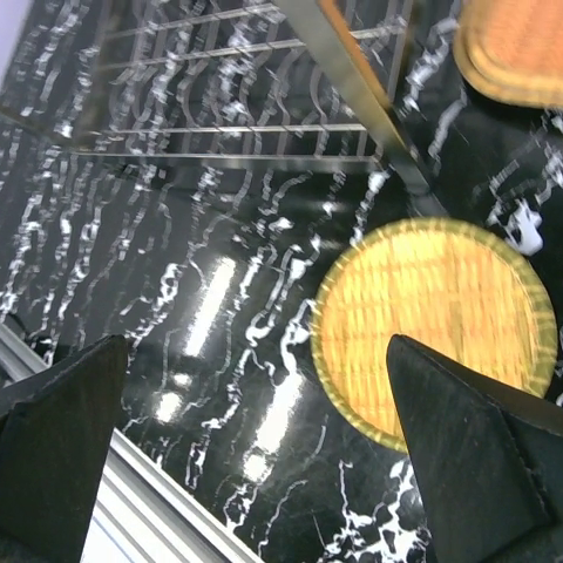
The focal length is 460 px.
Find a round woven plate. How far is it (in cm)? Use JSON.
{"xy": [433, 327], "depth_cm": 35.5}
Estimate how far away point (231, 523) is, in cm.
43.4
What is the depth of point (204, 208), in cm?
50.6
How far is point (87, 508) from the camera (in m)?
0.12
